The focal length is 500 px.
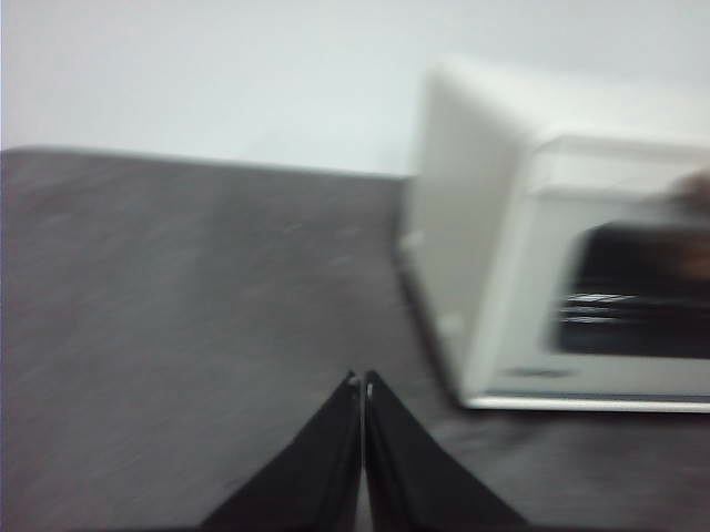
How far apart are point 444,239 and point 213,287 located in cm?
20.9

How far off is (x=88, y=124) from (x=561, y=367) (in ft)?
2.129

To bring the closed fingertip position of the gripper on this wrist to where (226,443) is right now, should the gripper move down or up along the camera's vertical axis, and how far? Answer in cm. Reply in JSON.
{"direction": "down", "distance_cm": 7.6}

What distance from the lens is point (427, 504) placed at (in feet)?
0.227

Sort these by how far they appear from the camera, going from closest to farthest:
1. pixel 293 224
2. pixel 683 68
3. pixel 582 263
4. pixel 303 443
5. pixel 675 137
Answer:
pixel 303 443
pixel 675 137
pixel 582 263
pixel 293 224
pixel 683 68

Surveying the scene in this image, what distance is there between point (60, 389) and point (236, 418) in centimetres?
11.4

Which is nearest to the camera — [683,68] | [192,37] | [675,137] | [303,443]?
[303,443]

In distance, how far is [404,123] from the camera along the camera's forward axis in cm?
71.3

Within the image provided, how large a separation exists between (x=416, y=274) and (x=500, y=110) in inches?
7.54

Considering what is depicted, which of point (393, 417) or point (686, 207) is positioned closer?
point (393, 417)

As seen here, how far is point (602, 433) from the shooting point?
1.127ft

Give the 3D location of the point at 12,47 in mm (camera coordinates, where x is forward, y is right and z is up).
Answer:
(608, -424, 266)

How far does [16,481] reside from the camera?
26.3 centimetres

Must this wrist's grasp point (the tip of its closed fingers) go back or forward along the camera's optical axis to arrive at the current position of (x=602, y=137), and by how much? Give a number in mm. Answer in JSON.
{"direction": "forward", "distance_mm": 110}

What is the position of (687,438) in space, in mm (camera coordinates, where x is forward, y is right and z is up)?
(350, 224, -119)

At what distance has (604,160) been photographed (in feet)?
0.779

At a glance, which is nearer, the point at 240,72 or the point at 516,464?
the point at 516,464

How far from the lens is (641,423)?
0.357 meters

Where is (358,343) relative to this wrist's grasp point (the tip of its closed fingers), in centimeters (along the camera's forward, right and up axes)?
(27.6, -0.4, -3.1)

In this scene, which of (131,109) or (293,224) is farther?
(131,109)

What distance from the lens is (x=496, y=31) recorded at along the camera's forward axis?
0.654 m

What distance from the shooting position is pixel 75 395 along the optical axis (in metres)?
0.319

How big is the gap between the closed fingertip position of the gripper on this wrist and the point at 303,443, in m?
0.039

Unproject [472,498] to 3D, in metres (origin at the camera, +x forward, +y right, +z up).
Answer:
(0.071, 0.015, -0.032)

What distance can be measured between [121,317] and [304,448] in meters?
0.353

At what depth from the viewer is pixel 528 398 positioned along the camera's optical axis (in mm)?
320

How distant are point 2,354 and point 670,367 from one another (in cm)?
43.9
